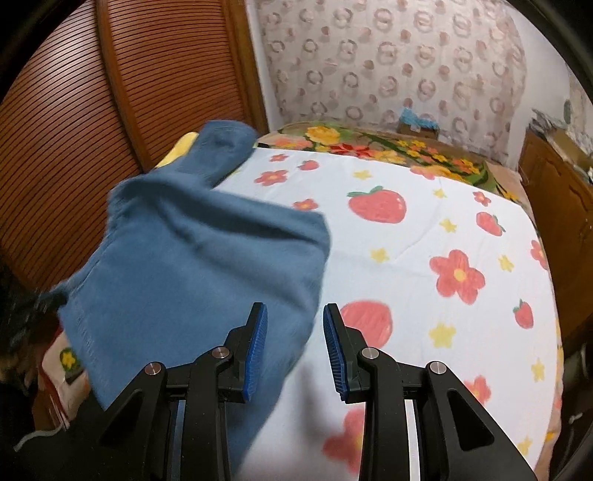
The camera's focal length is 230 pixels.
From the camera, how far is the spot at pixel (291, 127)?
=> The camera sees the spot at pixel (291, 127) at a depth of 133.8 cm.
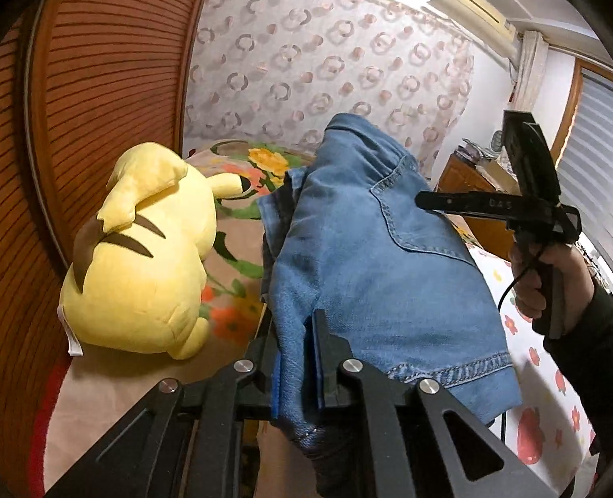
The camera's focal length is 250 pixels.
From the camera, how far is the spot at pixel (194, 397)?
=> The camera sees the spot at pixel (194, 397) at a depth of 6.2 cm.
